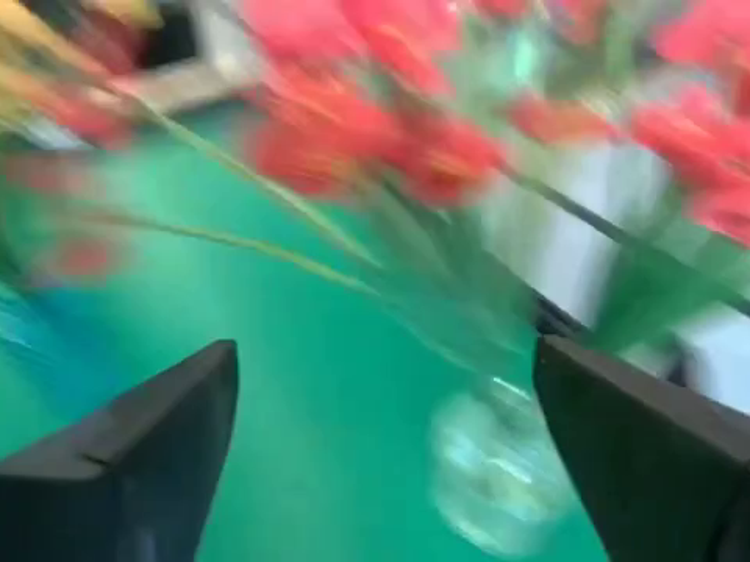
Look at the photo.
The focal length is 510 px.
- Report the distance the blue vase lies ahead of the fingertips along the gripper's heading. [centimetres]
- ~23.3 centimetres
- Does the blue vase lie left or right of the jaws?
- left
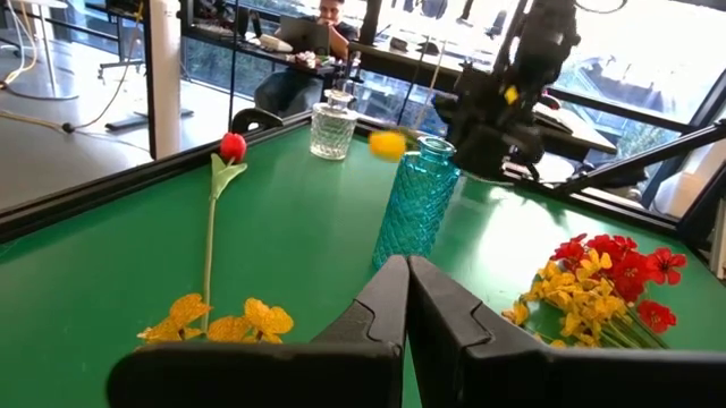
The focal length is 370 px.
- Report the distance the stem at <212, 202> lies ahead of the fingertips along the gripper's heading. [centimetres]
- ~29.2 centimetres
- Does the green leaf at <230, 171> lie left or right of the jaws?
- left
